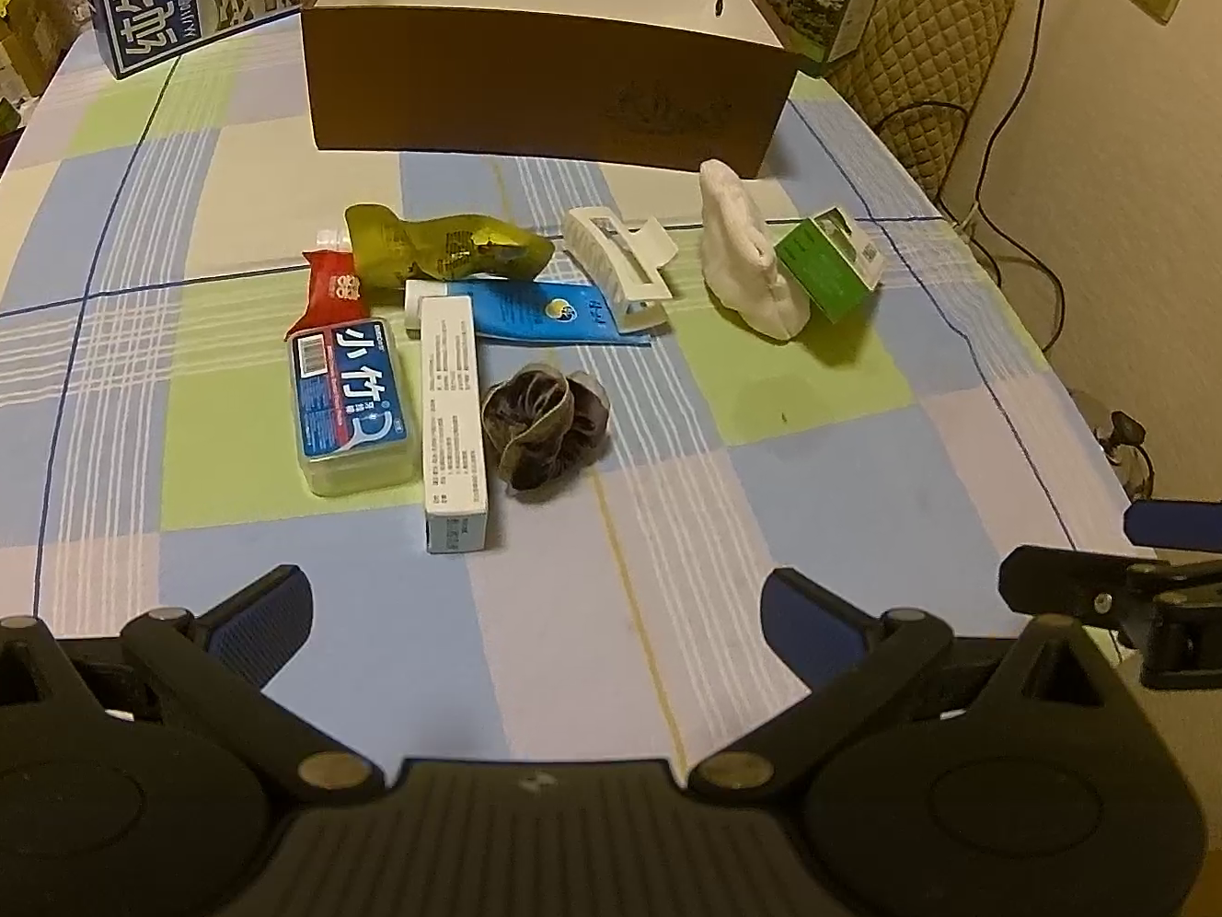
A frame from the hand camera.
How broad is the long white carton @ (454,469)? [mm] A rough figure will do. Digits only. 26
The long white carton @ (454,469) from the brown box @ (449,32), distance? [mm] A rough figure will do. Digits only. 287
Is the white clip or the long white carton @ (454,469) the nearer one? long white carton
